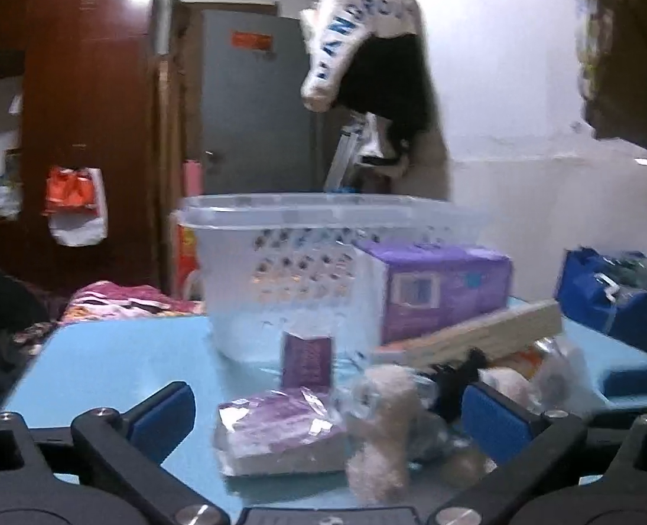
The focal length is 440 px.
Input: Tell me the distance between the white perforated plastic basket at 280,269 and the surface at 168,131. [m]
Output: 2.56 m.
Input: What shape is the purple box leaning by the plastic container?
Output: Rectangular box
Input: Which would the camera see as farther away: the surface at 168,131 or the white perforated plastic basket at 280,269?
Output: The surface at 168,131.
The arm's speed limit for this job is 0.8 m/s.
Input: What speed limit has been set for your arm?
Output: 0.8 m/s
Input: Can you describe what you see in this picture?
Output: My gripper is facing a cluttered table in a room, with a plastic container, packages, soft fuzzy items and a wooden piece on it, and a door and hanging clothing behind.
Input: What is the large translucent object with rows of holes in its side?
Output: It is a plastic basket.
